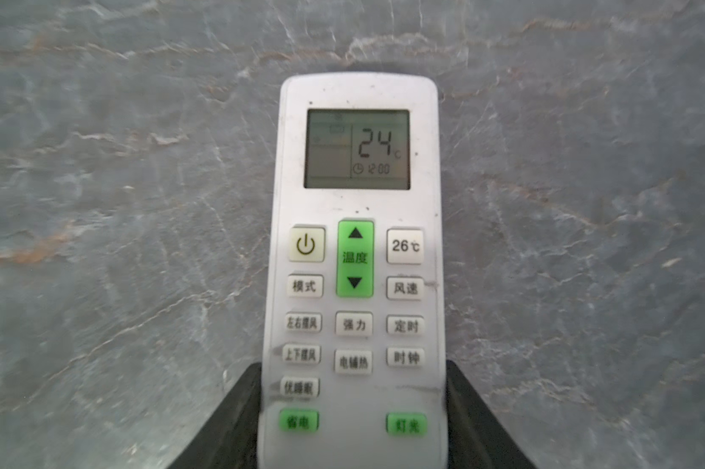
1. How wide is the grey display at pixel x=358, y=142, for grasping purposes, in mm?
About 34 mm.
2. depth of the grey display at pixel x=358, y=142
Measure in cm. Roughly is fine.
Roughly 10 cm.
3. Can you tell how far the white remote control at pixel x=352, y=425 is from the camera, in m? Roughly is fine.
0.08 m from the camera.
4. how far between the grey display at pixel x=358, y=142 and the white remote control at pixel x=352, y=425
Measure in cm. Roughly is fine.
Looks like 8 cm.
